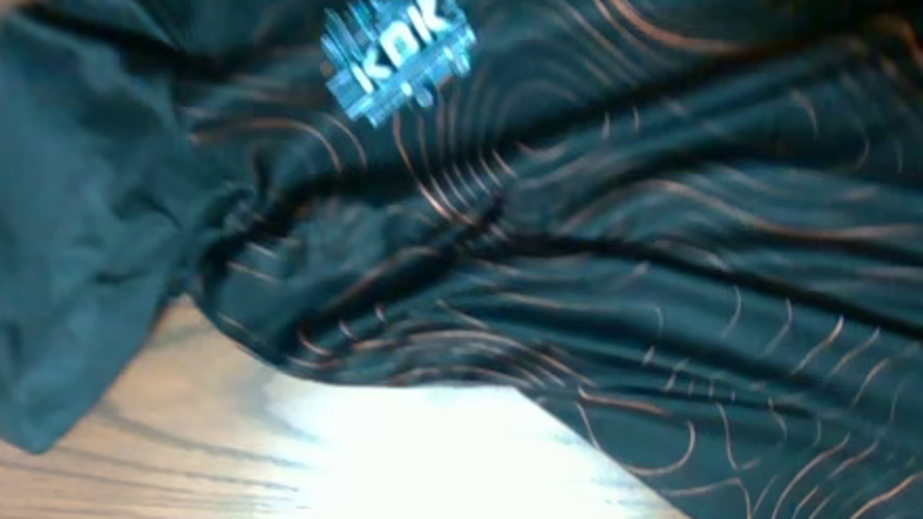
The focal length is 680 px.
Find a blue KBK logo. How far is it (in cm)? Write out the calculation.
Pixel: (398, 42)
Endpoints: (331, 76), (470, 25)
Span in the image = sqrt((470 - 331)^2 + (76 - 25)^2) = 148 px
True span: about 6.8 cm
Depth = focal length * true span / span in the image = 680 * 6.8 / 148 = 31.2 cm
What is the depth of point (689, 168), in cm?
31.5
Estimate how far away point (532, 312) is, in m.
0.327
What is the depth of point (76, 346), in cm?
33.9
